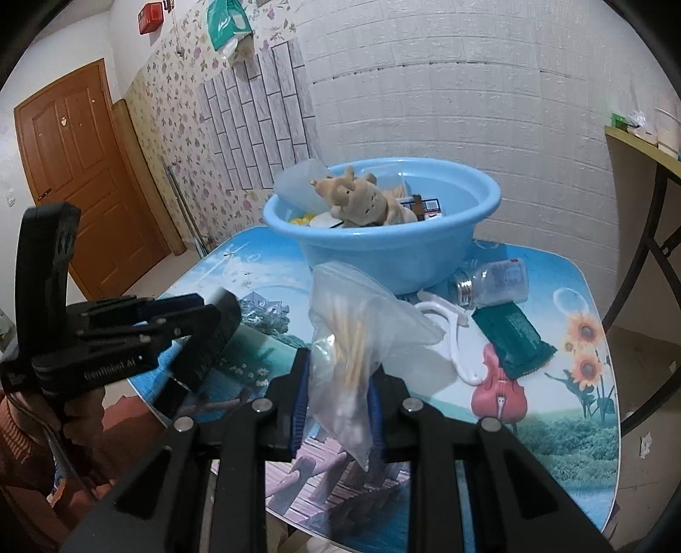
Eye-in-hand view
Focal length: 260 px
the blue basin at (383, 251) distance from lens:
19.9 centimetres
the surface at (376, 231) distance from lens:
17.0 centimetres
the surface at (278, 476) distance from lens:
13.7 centimetres
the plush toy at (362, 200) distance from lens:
22.9 centimetres
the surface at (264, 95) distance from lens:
74.4 centimetres
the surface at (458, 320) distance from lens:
20.5 centimetres
